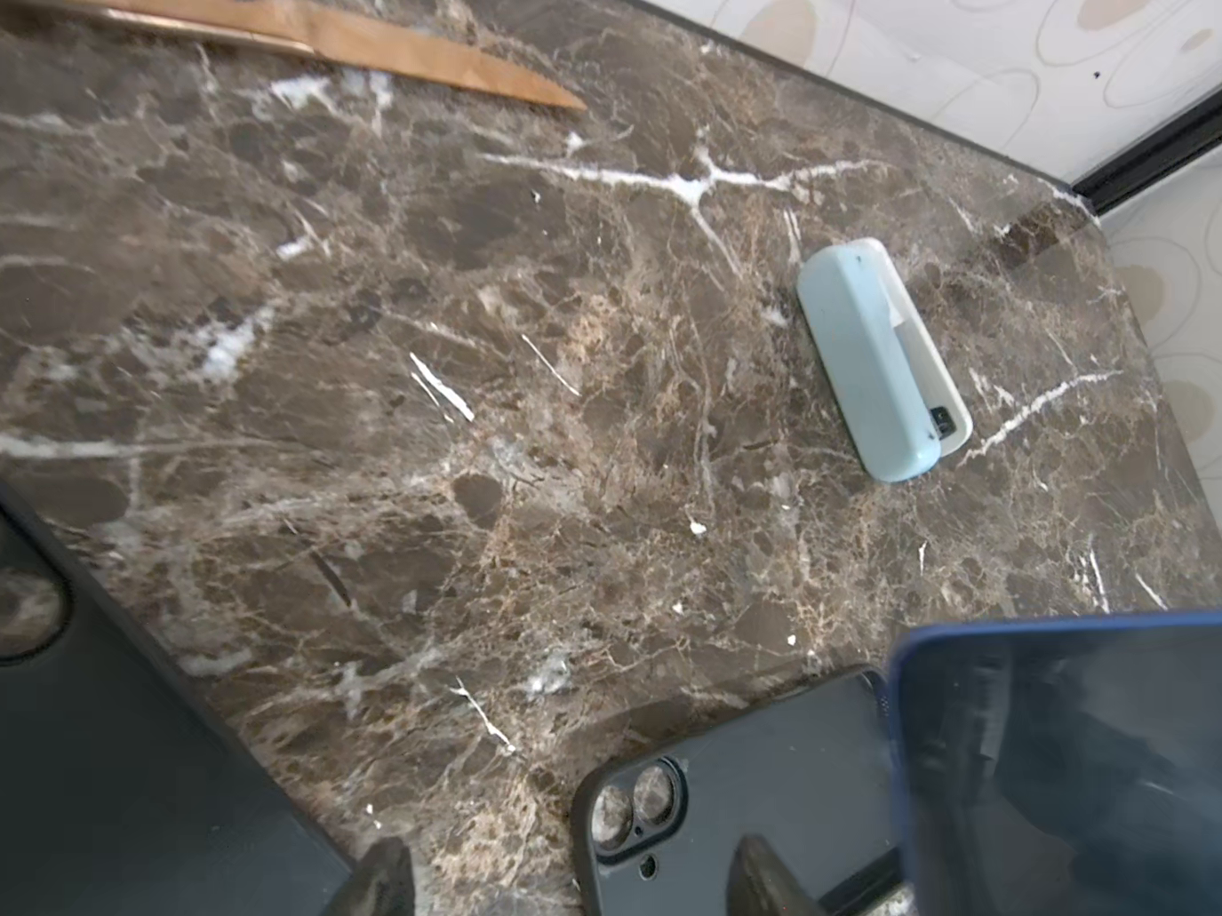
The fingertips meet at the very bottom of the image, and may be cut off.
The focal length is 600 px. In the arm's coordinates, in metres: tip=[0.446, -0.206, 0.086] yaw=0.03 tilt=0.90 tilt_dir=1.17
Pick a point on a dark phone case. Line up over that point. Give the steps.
Dark phone case: pixel (27, 872)
Going straight down, the gripper lands at: (430, 827)
Error right in the image: about -0.081 m
Error up in the image: about -0.003 m
Image right, in the arm's axes = (cos(yaw), sin(yaw)) = (cos(0.03), sin(0.03)) = (1.000, 0.030)
Image up, in the arm's axes = (-sin(yaw), cos(yaw)) = (-0.030, 1.000)
Move = error right * image right + error up * image up = -0.081 * (1.000, 0.030) + (-0.003) * (-0.030, 1.000) = (-0.081, -0.005) m
New position = tip + move = (0.446, -0.206) + (-0.081, -0.005) = (0.365, -0.211) m
Distance to move = sqrt((-0.081)^2 + (-0.005)^2) = 0.081 m
Already lined up (within 0.02 m)? 0.081 >= 0.02, so no
